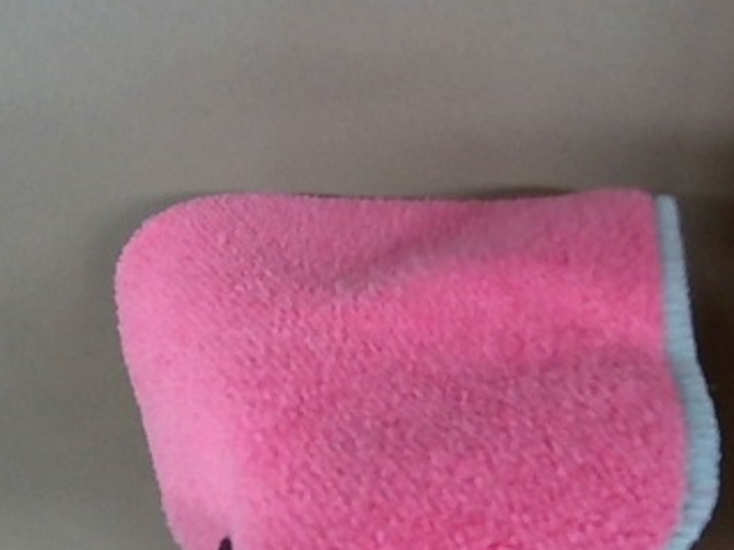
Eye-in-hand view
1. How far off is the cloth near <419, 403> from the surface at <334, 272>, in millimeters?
48 millimeters
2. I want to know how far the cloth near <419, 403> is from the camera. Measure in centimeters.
14.5 centimeters
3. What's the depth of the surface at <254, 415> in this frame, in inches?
5.7 inches
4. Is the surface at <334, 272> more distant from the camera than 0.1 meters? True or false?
true
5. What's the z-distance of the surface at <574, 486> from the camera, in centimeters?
13.9 centimeters
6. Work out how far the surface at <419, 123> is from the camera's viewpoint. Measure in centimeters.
22.6 centimeters
